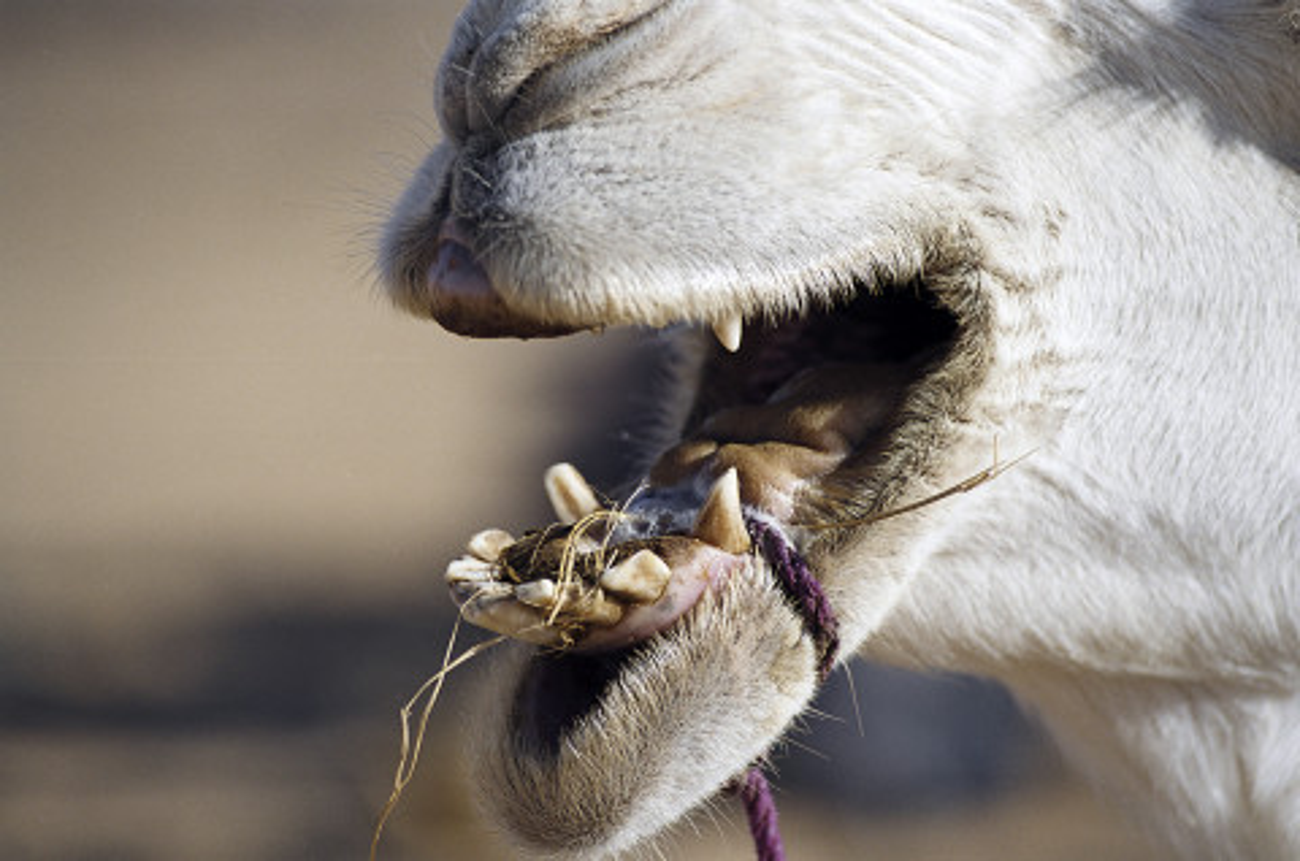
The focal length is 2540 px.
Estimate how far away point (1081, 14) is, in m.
1.062
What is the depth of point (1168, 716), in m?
1.167
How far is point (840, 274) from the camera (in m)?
0.995
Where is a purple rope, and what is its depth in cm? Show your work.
Location: (800, 591)
Edge pixels: (762, 521), (832, 667)
Size in the image = √((832 - 762)² + (667 - 521)²) = 162 px
Real size ≈ 6.5 cm
Distance from the camera = focal length × real size / size in the image = 2540 × 6.5 / 162 = 101.9 cm
